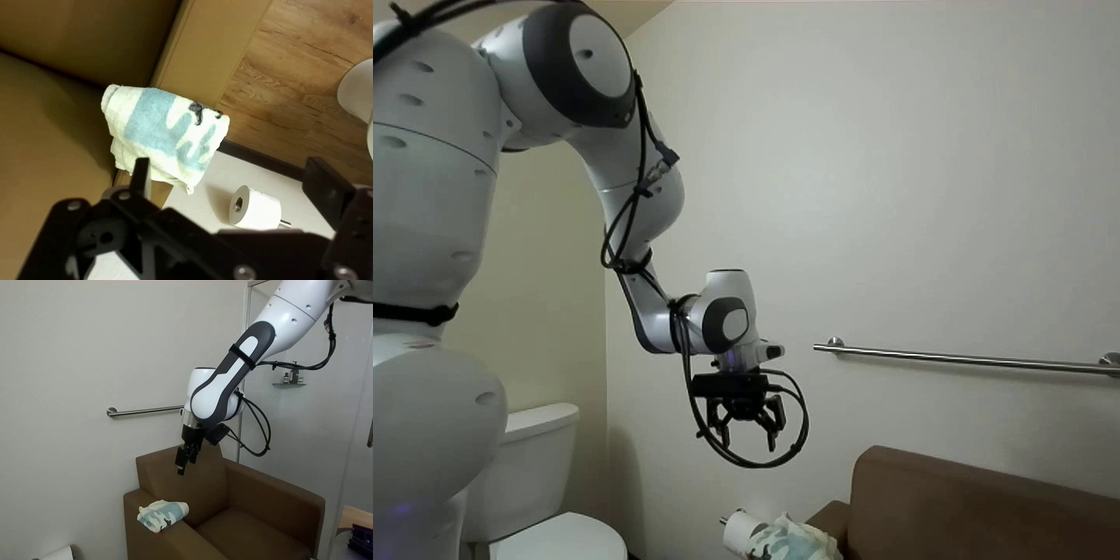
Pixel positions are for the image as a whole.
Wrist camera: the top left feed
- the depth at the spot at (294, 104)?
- 1206 millimetres
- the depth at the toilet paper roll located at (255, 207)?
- 818 millimetres
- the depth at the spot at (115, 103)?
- 397 millimetres
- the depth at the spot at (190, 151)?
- 434 millimetres
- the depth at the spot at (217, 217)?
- 967 millimetres
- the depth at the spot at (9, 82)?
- 580 millimetres
